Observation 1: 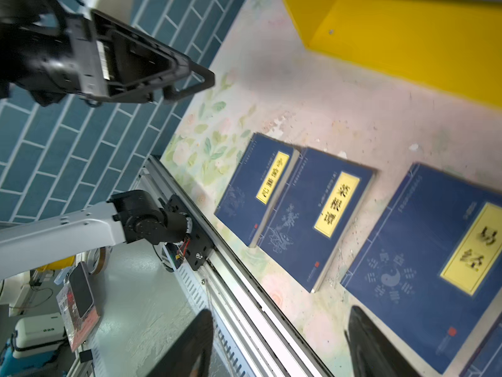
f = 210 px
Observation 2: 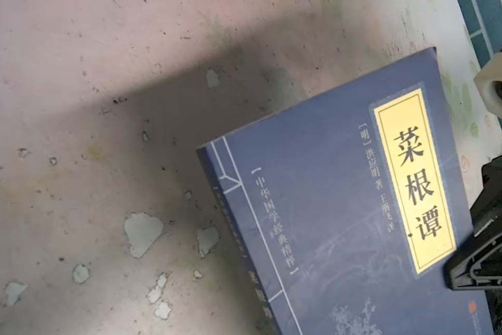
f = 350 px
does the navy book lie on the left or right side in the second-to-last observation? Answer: right
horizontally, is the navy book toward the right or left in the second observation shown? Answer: right
